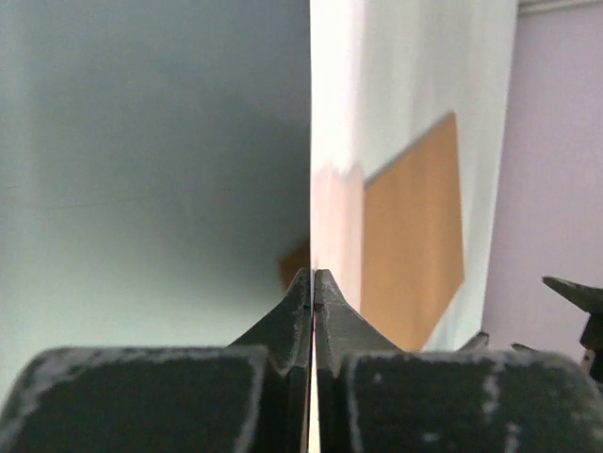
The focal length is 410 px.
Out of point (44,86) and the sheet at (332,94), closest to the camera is point (44,86).
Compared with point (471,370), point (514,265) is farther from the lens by 855 mm.
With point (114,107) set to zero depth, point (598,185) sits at 561 mm.
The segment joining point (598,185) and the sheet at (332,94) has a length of 706 mm.
